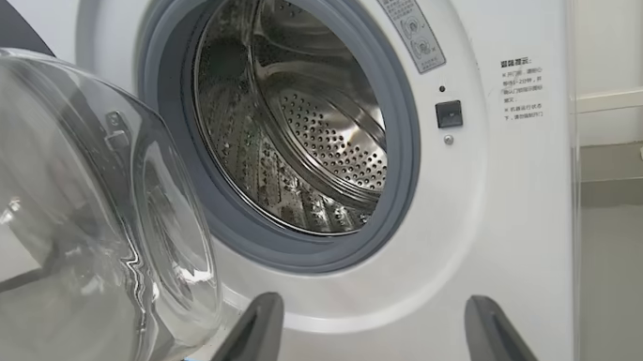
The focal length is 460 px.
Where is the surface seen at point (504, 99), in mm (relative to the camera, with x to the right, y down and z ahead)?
(138, -61, 351)

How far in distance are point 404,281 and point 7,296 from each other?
0.353m

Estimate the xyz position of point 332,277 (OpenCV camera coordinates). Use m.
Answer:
(0.012, 0.113, 0.537)

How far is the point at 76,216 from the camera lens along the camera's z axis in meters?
0.284

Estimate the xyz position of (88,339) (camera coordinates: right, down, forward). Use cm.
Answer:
(-13.9, 9.5, 27.7)

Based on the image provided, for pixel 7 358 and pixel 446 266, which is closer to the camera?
pixel 7 358

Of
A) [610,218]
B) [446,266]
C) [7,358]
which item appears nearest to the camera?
[7,358]

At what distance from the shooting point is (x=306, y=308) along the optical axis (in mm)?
571

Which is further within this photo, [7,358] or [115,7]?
[115,7]

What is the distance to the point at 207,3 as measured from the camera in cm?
47.0

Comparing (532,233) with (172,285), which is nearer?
(172,285)

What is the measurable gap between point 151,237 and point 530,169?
0.291 metres

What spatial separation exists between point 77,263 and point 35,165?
59 millimetres

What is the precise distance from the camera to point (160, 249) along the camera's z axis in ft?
1.108

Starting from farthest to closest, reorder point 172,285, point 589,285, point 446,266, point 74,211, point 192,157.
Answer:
point 589,285 > point 192,157 > point 446,266 > point 172,285 > point 74,211

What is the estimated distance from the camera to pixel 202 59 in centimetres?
56.8

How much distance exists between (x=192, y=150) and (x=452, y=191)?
31.8cm

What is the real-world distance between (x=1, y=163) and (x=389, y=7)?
0.927ft

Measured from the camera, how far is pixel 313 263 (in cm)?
54.1

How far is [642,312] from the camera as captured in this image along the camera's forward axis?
71.3cm

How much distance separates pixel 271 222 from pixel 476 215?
0.280m

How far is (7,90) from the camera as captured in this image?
27.4 centimetres

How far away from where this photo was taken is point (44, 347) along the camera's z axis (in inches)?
10.08
